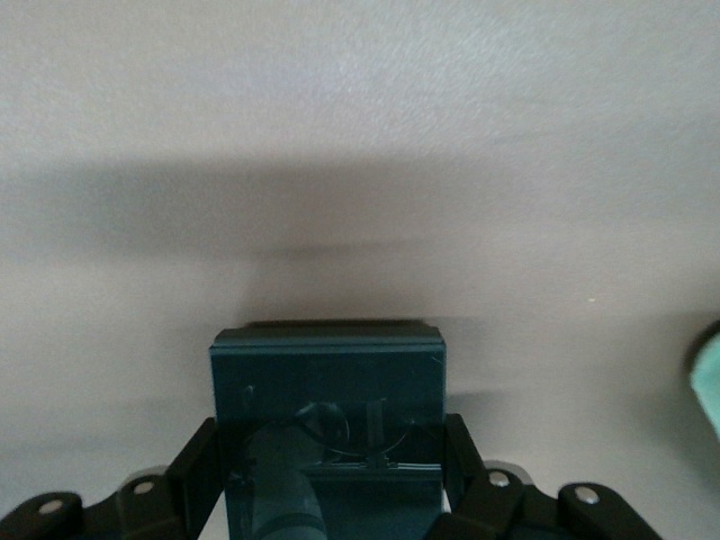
Which lies at the greater depth: the phone at x=325, y=384 or the spot at pixel x=455, y=376?
the spot at pixel x=455, y=376
Distance from the spot at pixel x=33, y=367 to the phone at x=325, y=384?
around 4.2 inches
depth of the spot at pixel x=698, y=239
around 5.5 inches
